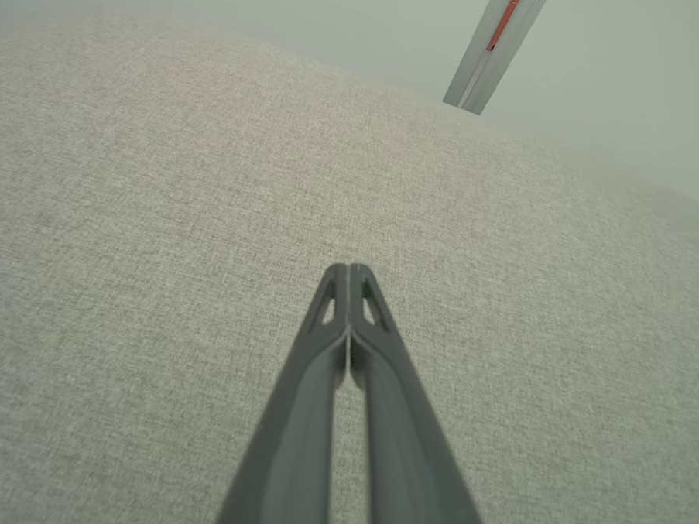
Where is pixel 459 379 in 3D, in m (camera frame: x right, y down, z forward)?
(0.051, 0.054, 0.175)

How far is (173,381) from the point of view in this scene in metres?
0.14

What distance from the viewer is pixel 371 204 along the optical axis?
0.767 ft

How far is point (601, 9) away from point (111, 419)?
0.80 metres

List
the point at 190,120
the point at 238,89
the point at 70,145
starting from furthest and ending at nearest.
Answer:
the point at 238,89, the point at 190,120, the point at 70,145

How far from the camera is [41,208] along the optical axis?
0.554 feet

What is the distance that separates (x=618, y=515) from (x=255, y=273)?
0.626 feet

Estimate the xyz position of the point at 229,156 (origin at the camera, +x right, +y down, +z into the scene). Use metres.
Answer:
(-0.073, -0.065, 0.226)

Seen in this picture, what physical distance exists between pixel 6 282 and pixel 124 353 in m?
0.06

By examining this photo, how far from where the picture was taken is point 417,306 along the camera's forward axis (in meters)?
0.19

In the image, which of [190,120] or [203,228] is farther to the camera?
[190,120]

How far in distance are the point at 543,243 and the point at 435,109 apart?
0.19m

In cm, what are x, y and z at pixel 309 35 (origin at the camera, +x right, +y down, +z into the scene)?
(-7.1, -40.8, 66.4)

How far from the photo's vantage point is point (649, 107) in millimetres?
672

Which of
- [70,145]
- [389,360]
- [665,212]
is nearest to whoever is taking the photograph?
[389,360]

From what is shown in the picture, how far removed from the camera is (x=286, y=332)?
6.52 inches

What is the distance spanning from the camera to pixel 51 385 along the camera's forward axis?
0.13 m

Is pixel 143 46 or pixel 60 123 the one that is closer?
pixel 60 123

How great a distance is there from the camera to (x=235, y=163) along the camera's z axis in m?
0.22

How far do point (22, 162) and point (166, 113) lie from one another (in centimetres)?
8.8

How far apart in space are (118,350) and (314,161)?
16.0 centimetres

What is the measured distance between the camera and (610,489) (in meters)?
0.17

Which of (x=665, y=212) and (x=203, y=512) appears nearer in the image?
(x=203, y=512)
